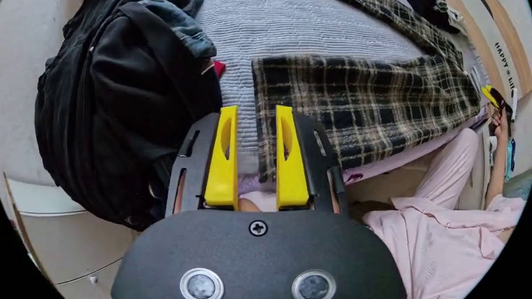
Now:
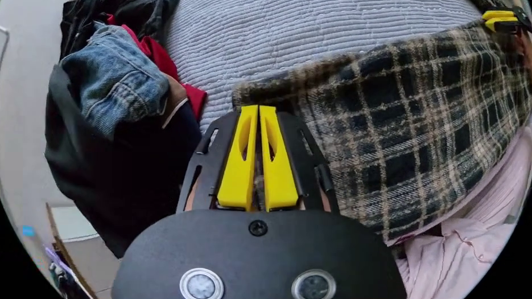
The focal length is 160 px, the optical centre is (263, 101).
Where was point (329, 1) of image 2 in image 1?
[305, 29]
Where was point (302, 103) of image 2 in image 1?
[287, 75]
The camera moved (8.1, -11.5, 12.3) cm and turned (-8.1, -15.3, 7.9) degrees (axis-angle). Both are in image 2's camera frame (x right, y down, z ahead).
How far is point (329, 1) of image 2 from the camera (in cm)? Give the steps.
In image 1: (305, 29)
Lens distortion: too large to triangulate
Estimated depth ≈ 20.9 cm
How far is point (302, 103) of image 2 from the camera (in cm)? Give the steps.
In image 1: (287, 75)
Lens distortion: small
Corrected for the turn = (287, 75) rotated by (8.1, 15.3, -7.9) degrees = (329, 41)
Shift in y = 41 − 103 = -62 px
Pixels from centre = 41 − 101 = -60 px
Depth = (focal length × move down − pixels from centre × move ahead) / shift = (160 × (-11.5) − (-60) × 12.3) / (-62) = (-1840 − (-738)) / (-62) = -1102 / (-62) = 17.8 cm
